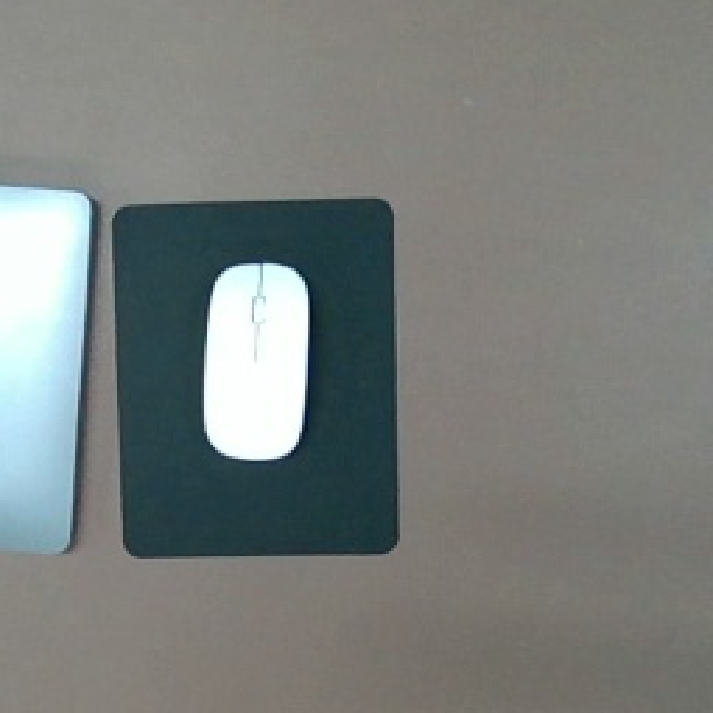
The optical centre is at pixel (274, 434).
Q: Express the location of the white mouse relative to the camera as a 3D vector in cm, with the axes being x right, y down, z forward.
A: [-1.1, -5.1, 62.3]
